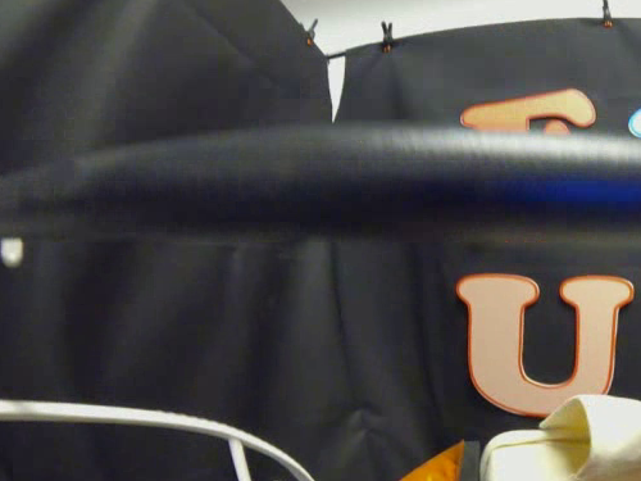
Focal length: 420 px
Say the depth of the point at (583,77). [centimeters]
Depth: 71 centimeters.
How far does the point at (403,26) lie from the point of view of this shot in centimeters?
Close to 110 centimeters.
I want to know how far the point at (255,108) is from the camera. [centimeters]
Roughly 82 centimeters from the viewpoint.
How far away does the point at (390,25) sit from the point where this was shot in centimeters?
Its depth is about 112 centimeters.
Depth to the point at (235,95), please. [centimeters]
It's 76 centimeters away.
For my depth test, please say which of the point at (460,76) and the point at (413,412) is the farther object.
The point at (460,76), by depth.
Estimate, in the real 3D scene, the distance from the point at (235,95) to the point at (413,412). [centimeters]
Just about 81 centimeters.
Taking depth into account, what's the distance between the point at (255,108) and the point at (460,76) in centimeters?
It comes to 50 centimeters.
